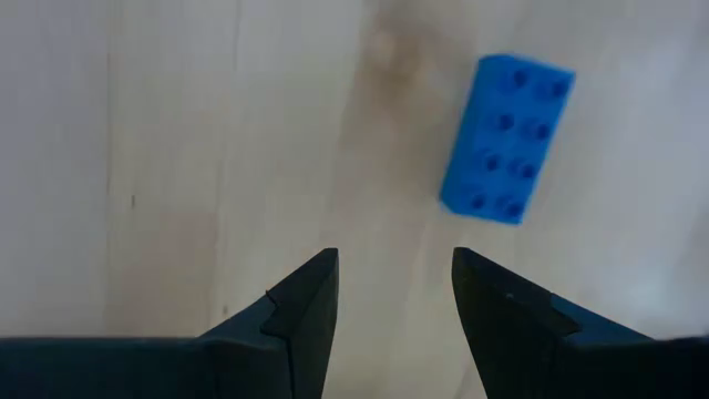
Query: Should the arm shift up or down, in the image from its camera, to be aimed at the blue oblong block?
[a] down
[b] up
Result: [b]
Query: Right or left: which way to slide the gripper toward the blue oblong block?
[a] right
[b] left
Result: [a]
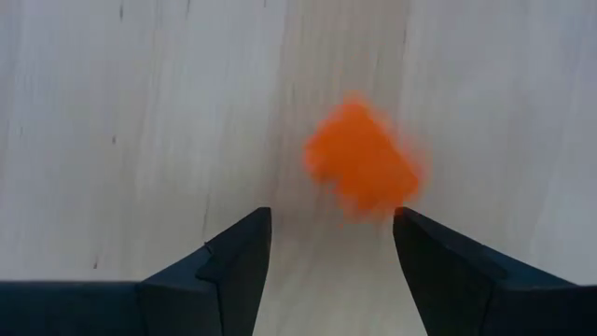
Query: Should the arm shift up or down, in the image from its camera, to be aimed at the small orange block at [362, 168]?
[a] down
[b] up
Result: [b]
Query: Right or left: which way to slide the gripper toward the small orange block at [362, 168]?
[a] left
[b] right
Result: [b]
